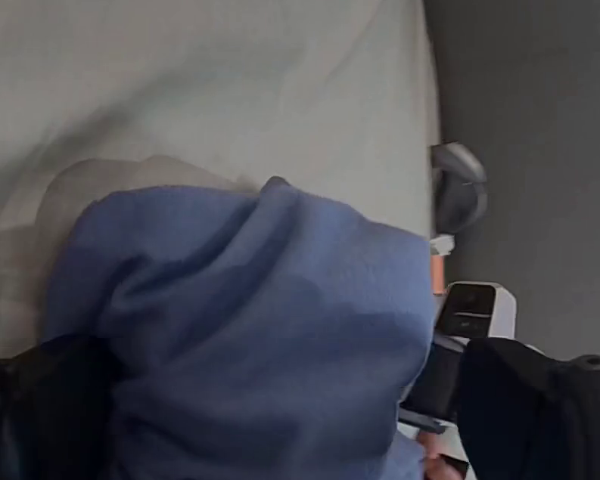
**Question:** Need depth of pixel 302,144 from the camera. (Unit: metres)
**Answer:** Depth: 0.215 metres.

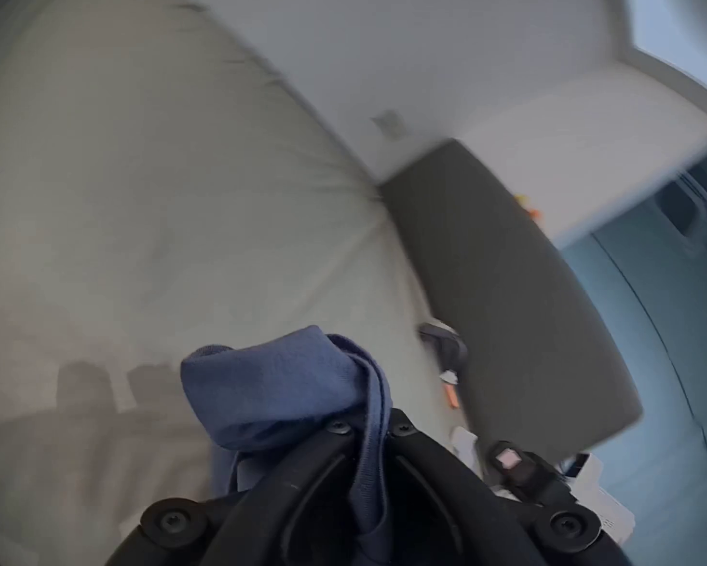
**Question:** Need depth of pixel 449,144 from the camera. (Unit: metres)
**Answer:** Depth: 1.252 metres.

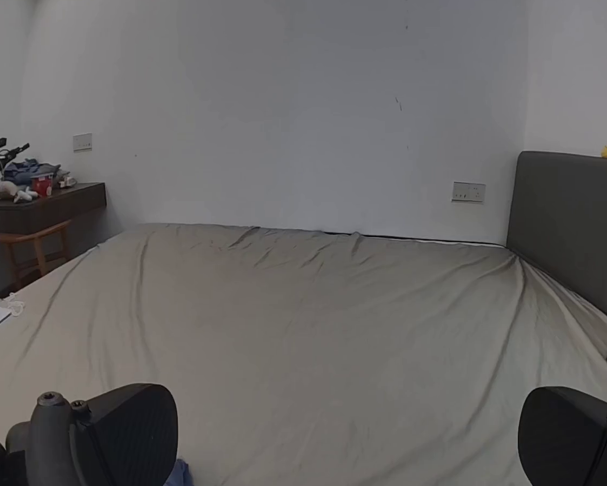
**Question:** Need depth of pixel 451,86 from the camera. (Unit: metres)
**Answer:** Depth: 1.210 metres.

